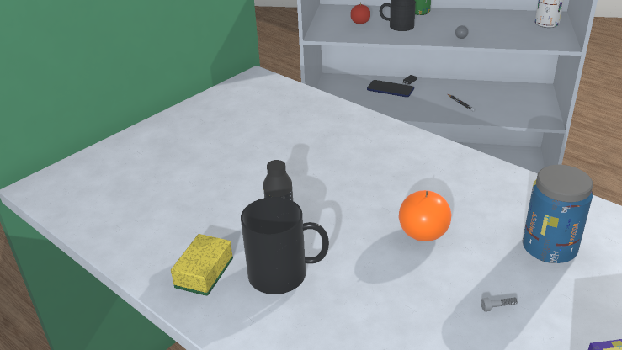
Operator: Distance of the sponge at pixel x=202, y=264 from camera < 90 inches?
Robot: yes
Operator: Estimate the camera's range to the bolt at pixel x=497, y=303.
Robot: Maybe 36.3 inches.
Operator: Are the camera and the jar at pixel x=557, y=214 less than 90 inches apart?
Robot: yes
Operator: Estimate the distance between the camera and the spot at pixel x=232, y=257.
Robot: The camera is 40.8 inches from the spot at pixel x=232, y=257.
Operator: What's the length of the vector from the sponge at pixel x=202, y=264 to the jar at pixel x=557, y=214?
Robot: I'd say 20.6 inches.
